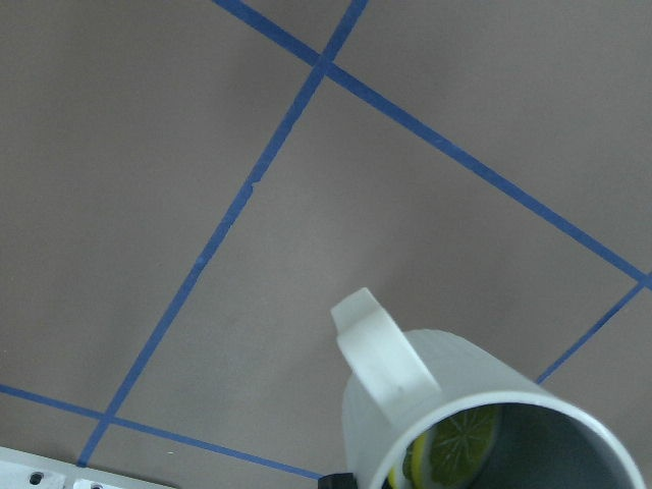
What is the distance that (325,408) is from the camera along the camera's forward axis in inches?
19.73

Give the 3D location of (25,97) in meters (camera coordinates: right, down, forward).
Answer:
(-0.200, -0.100, 0.314)

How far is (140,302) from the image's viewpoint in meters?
0.405

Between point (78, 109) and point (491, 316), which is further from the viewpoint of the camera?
point (491, 316)

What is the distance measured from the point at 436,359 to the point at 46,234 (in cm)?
31.1

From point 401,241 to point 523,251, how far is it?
118 millimetres

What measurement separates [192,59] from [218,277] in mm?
174

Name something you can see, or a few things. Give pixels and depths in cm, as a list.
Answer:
- lemon [458, 443]: 20.0 cm

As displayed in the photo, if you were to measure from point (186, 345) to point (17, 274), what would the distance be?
0.149m

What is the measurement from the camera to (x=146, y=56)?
0.312 m

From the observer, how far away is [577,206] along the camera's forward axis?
418mm

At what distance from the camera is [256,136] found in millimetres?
348

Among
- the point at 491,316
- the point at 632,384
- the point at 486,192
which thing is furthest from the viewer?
the point at 632,384

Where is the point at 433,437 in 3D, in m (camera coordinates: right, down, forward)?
(0.044, 0.079, 0.196)

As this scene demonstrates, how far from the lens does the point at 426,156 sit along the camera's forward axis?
0.375m

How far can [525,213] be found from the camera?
0.415 m

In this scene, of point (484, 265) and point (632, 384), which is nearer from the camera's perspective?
point (484, 265)

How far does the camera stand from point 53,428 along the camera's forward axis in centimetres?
46.2
